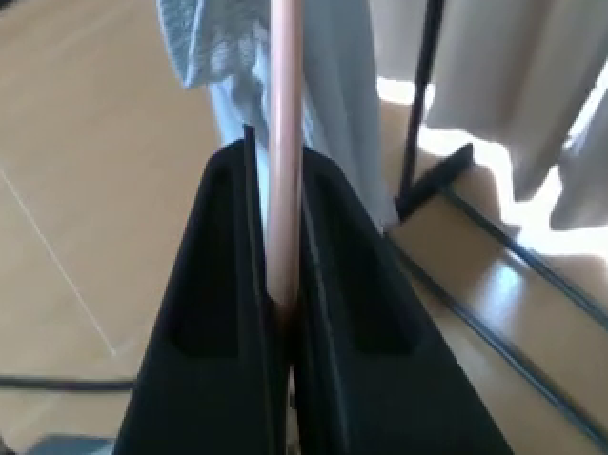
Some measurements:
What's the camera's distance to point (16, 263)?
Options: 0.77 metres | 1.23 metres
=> 1.23 metres
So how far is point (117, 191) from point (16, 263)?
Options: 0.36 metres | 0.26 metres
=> 0.26 metres
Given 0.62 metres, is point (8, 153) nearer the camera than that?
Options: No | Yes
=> No
